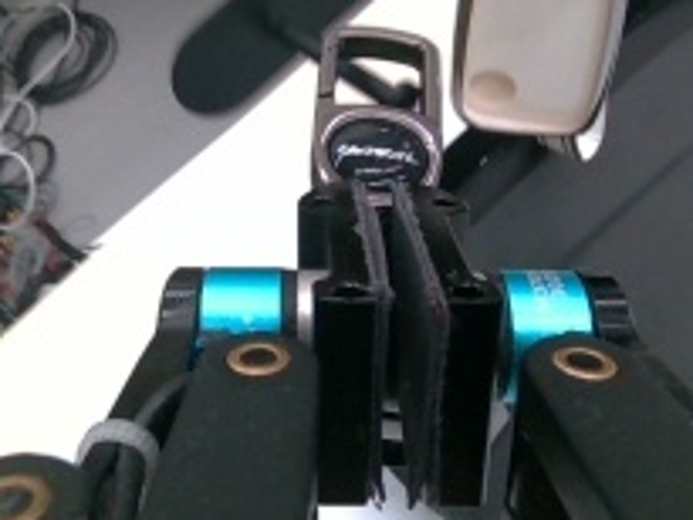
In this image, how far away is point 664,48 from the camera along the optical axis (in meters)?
0.325

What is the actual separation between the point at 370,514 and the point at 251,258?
0.439ft

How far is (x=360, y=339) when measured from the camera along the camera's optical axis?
82mm

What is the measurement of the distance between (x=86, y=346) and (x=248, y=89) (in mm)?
251

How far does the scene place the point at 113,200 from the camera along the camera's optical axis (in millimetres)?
1202

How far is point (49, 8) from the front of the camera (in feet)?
4.624

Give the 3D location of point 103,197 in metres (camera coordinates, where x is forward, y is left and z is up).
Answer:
(1.210, 0.411, 0.106)

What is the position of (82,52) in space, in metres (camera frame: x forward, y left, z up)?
(1.355, 0.506, 0.398)

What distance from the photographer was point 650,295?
0.945 ft

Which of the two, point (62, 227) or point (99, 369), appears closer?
point (99, 369)

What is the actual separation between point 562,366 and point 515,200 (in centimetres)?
25.1

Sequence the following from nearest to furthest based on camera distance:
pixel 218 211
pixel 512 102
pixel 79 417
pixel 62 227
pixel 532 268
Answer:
pixel 512 102, pixel 532 268, pixel 79 417, pixel 218 211, pixel 62 227

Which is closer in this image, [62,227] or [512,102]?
[512,102]

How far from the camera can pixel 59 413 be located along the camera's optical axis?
356 mm

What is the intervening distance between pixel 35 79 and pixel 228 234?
1.162m

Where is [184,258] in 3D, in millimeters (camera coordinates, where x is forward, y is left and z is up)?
(373, 83, 1)

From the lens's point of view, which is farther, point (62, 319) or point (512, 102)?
point (62, 319)

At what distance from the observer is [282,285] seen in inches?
3.37

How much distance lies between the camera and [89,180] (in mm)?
1233

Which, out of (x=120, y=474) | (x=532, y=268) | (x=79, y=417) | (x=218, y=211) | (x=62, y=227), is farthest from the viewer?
(x=62, y=227)

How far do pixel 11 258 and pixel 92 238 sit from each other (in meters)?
0.142

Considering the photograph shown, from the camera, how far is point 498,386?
84mm
